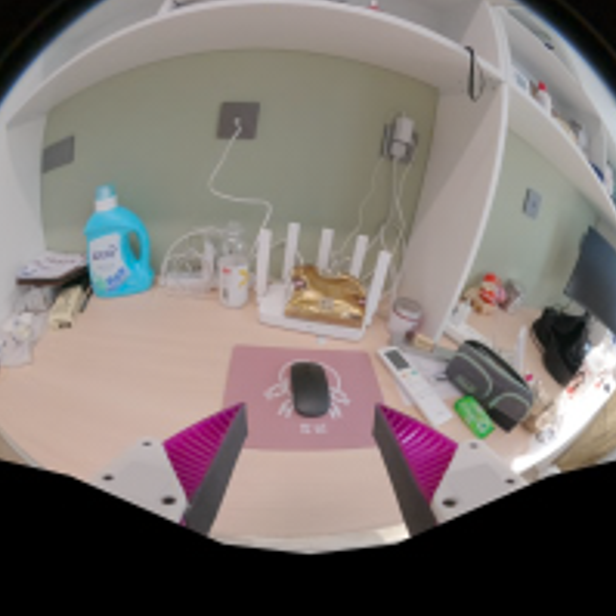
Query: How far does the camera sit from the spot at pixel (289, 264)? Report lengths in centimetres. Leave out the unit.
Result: 61.7
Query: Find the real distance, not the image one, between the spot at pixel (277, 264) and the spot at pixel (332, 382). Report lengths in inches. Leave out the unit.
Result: 14.1
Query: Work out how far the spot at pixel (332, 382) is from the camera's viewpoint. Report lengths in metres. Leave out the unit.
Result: 0.453
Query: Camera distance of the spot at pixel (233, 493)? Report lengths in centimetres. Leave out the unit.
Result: 26.9
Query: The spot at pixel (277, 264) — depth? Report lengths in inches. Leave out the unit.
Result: 27.2
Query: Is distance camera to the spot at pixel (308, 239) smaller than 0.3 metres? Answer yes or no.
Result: no
